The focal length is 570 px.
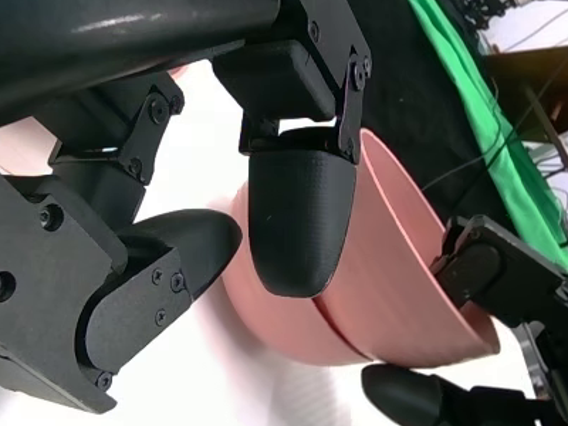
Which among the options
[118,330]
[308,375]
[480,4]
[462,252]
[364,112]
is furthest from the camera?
[480,4]

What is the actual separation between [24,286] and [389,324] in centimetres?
17.7

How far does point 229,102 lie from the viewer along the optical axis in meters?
0.41

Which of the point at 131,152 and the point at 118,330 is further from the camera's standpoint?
the point at 131,152

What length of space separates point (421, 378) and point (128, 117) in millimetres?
179

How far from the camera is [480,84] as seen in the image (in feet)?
3.38

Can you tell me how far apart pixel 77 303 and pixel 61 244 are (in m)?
0.01

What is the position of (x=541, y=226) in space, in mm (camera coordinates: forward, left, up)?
(1022, -470, -24)

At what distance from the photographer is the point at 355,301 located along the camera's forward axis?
24.2cm

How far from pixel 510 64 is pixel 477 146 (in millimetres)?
360

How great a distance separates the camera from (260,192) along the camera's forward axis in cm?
14.1

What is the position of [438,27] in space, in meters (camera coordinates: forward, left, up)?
(0.893, -0.251, 0.302)

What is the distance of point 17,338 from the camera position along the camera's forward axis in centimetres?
8.6

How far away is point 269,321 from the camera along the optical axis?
272 millimetres

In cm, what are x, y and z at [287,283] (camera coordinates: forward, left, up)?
(14.1, -0.1, -1.7)

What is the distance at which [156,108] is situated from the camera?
14.2 centimetres

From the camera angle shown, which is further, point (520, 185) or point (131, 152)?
point (520, 185)

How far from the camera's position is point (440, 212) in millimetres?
1016

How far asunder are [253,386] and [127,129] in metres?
0.19

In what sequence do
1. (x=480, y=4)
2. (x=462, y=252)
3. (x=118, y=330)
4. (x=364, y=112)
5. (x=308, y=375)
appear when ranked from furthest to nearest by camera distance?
(x=480, y=4)
(x=364, y=112)
(x=308, y=375)
(x=462, y=252)
(x=118, y=330)

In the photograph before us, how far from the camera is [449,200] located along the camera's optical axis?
1.00 metres

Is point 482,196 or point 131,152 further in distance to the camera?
point 482,196

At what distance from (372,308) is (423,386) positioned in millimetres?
43
